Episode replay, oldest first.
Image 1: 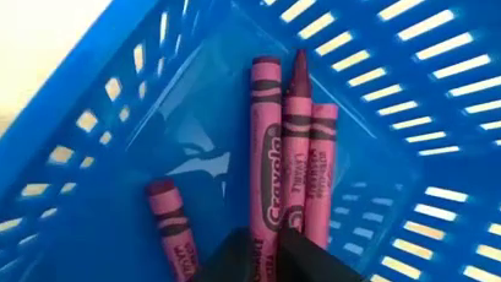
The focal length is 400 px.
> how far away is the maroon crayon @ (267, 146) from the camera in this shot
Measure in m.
0.103
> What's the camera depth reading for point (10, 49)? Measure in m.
0.097
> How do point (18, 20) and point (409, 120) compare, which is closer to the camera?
point (18, 20)
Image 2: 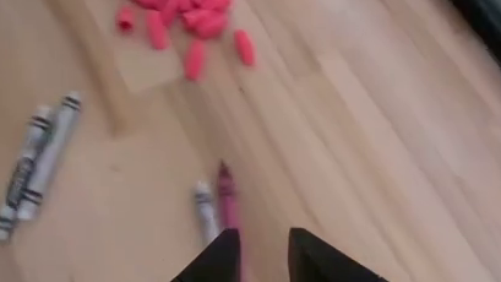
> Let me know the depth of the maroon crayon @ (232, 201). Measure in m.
0.236
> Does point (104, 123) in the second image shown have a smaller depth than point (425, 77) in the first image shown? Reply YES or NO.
NO
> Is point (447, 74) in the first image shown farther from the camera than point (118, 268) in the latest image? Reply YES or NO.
NO
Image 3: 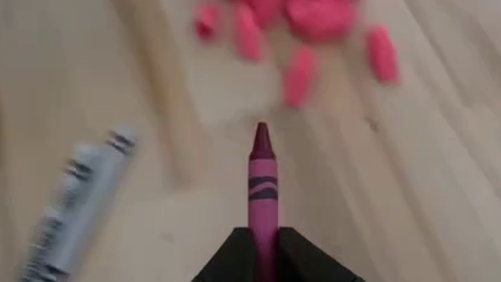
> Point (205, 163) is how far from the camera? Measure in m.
0.173
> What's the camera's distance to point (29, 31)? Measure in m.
0.212
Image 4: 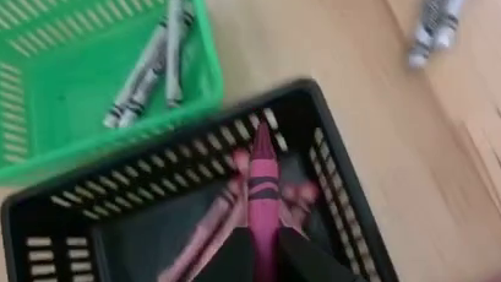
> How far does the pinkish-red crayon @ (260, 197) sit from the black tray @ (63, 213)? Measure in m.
0.134
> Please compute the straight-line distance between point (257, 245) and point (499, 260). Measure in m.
0.135
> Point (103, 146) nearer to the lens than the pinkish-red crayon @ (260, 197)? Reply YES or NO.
NO
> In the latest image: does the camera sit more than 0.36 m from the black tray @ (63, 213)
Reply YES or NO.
NO
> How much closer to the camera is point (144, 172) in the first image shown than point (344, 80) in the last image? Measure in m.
0.109
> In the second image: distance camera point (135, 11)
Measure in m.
0.285
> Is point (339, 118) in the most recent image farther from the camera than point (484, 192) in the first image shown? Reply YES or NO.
YES
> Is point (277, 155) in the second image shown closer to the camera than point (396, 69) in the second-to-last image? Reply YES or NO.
NO
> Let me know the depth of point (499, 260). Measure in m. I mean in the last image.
0.176
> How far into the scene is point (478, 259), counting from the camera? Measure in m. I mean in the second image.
0.266
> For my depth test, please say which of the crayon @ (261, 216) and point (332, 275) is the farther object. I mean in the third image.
crayon @ (261, 216)
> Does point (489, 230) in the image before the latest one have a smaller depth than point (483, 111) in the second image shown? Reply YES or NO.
YES
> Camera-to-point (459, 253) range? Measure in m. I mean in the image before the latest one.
0.152
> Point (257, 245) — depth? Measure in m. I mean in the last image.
0.100
